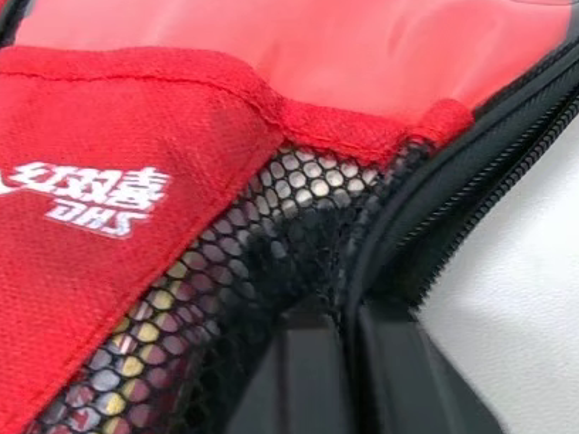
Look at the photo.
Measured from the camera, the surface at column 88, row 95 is 12.9 centimeters away.
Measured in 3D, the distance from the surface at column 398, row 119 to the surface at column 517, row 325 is 4.5 centimeters.
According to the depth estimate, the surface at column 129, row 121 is 11.8 centimeters from the camera.
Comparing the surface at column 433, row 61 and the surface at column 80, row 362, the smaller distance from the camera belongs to the surface at column 80, row 362.
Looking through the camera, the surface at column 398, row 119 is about 11.1 centimeters away.
